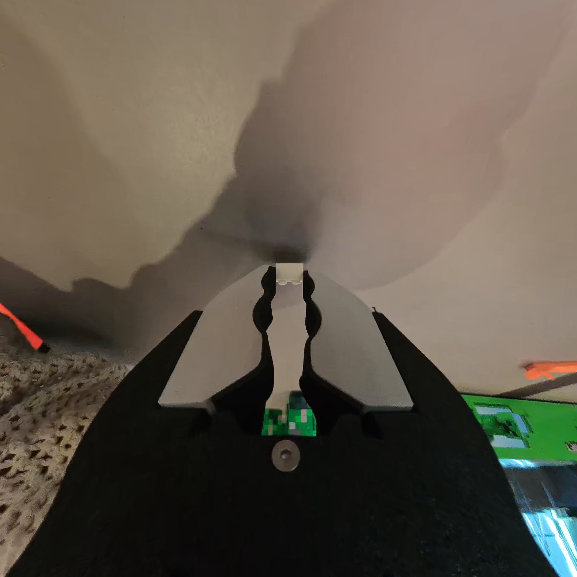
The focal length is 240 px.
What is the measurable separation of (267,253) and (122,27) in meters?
0.098

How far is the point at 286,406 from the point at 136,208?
39.4cm

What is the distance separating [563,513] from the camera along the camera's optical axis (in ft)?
10.811

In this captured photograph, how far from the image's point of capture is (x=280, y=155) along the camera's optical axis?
99mm

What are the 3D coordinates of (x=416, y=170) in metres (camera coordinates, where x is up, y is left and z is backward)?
(0.050, -0.055, -0.103)

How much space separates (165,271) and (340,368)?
0.426 feet

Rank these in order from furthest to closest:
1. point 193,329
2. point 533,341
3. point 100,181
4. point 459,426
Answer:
1. point 533,341
2. point 100,181
3. point 193,329
4. point 459,426

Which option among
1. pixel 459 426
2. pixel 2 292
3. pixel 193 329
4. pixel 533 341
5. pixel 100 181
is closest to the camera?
pixel 459 426

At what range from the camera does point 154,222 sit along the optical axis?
0.125 meters

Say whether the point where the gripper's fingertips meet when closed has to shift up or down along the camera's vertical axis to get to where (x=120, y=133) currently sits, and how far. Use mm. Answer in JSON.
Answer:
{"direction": "up", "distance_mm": 50}

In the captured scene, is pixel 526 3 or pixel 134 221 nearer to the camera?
pixel 526 3

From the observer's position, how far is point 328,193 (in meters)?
0.112

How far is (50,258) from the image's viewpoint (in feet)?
0.477

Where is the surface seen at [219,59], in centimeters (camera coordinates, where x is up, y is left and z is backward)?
(7.3, 2.2, -7.7)

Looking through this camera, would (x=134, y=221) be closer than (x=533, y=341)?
Yes

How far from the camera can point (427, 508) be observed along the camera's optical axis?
43mm

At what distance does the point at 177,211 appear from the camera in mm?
120

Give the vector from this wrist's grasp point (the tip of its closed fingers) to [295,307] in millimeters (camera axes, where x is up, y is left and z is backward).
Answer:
(-24, -5, -42)

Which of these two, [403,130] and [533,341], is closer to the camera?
[403,130]

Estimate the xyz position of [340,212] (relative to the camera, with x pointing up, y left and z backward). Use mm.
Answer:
(37, -26, -120)

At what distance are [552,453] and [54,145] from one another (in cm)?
56.6

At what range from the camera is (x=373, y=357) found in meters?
0.076

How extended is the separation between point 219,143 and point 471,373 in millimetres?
349

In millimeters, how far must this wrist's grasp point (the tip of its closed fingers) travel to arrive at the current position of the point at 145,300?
113

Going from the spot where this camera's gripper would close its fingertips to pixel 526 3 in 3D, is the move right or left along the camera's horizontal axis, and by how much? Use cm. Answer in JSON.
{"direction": "right", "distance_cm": 6.6}

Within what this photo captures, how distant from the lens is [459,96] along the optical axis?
3.29 inches

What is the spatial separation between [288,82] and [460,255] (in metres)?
0.127
